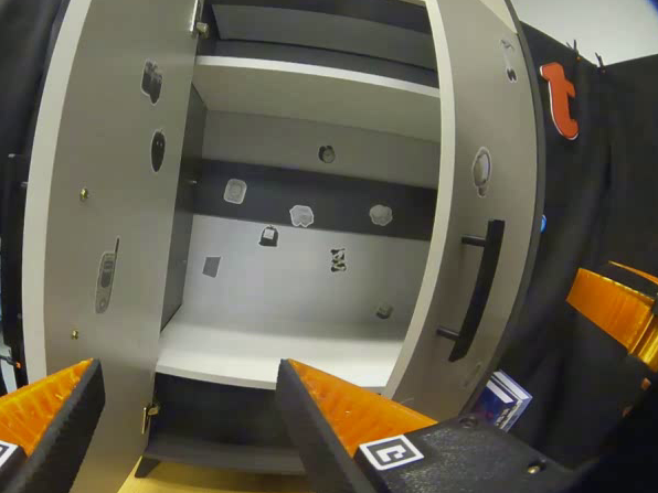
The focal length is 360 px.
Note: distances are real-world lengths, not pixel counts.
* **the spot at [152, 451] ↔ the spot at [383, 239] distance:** 0.598 metres
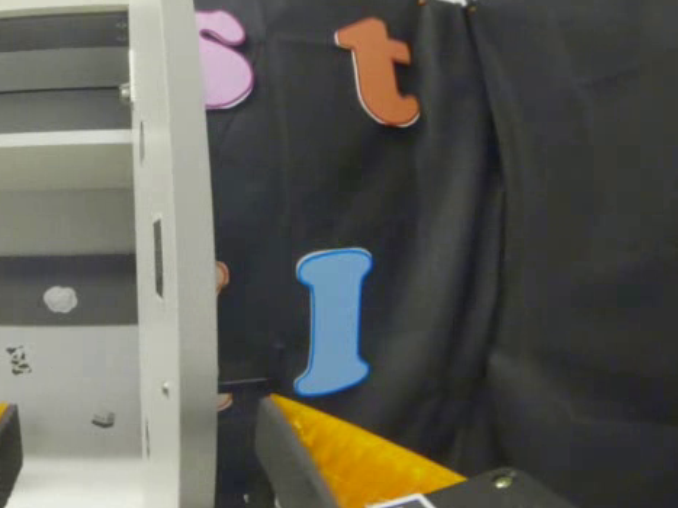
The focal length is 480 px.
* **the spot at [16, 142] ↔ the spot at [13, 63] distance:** 0.213 metres
